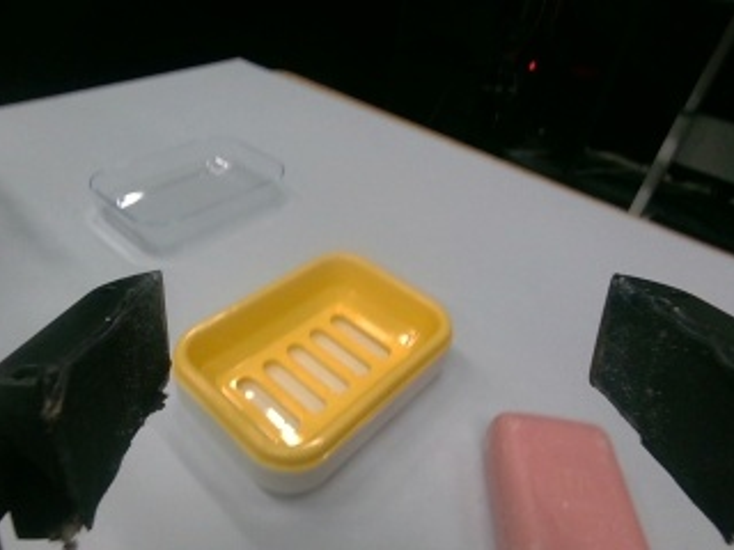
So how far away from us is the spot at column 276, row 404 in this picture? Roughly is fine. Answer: approx. 0.25 metres
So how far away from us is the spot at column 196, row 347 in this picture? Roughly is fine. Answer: approx. 0.24 metres
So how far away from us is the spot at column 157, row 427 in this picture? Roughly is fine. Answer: approx. 0.24 metres
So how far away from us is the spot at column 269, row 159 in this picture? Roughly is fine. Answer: approx. 0.47 metres
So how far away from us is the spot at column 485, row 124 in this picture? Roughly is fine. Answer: approx. 1.86 metres
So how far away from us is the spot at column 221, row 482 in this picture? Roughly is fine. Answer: approx. 0.22 metres
